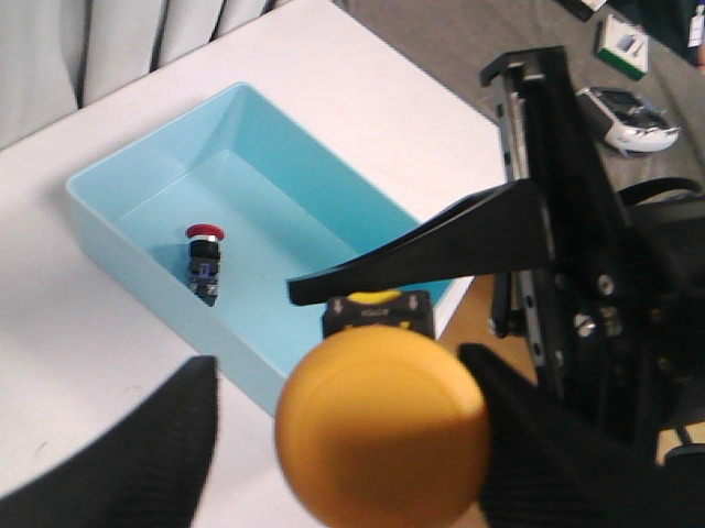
Query: Depth check: is the yellow cap at 380,422 in front of the surface at 119,245 from the camera's point of view?
A) Yes B) No
Result: A
Query: distance from camera to the surface at 653,316?
A) 53.3 centimeters B) 7.1 centimeters C) 27.2 centimeters D) 13.9 centimeters
Result: D
Query: Depth reading at the surface at 245,278?
A) 32.6 centimeters B) 57.0 centimeters C) 18.7 centimeters
Result: B
Query: Now find how far the surface at 245,278 is from the yellow cap at 380,422.
A) 25.1 centimeters B) 49.5 centimeters C) 97.6 centimeters
Result: B
Query: If I drew a straight line from the surface at 136,471 to the surface at 323,40, how long would it be?
A) 84.3 centimeters B) 280.2 centimeters C) 510.8 centimeters D) 153.7 centimeters
Result: A
